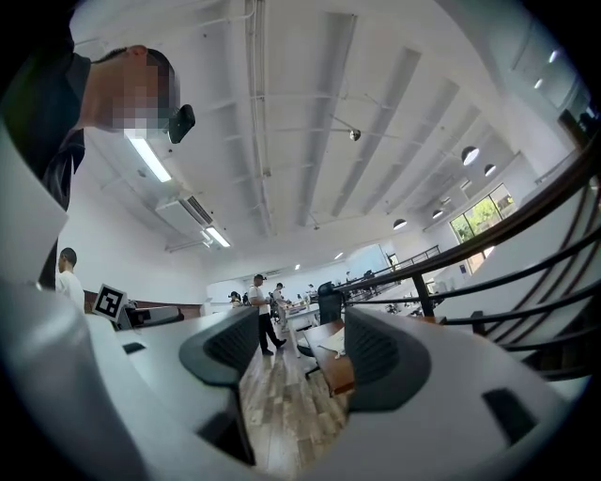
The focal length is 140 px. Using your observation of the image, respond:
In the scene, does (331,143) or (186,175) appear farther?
(331,143)

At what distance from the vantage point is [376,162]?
3396 millimetres

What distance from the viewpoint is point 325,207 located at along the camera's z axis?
495.4 cm

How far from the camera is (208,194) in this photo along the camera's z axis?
8.800ft

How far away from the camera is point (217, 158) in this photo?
6.850 feet

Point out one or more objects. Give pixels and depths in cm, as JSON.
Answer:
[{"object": "bag", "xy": [335, 349], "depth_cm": 61.2}]

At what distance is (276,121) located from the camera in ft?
6.387

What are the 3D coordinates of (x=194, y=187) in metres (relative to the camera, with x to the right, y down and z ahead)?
(-2.101, -1.021, 2.370)

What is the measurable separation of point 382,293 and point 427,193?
4785 mm

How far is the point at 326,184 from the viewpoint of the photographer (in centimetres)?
387.4

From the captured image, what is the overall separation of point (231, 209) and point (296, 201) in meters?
1.836

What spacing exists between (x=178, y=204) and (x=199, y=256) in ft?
10.926

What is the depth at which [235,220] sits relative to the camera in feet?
12.435

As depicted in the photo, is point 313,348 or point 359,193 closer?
point 313,348

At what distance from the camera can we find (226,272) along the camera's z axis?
453.7 cm

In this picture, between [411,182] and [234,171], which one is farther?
[411,182]

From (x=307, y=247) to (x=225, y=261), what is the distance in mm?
2996

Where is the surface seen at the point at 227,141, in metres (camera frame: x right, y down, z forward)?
(-1.179, -1.591, 1.908)
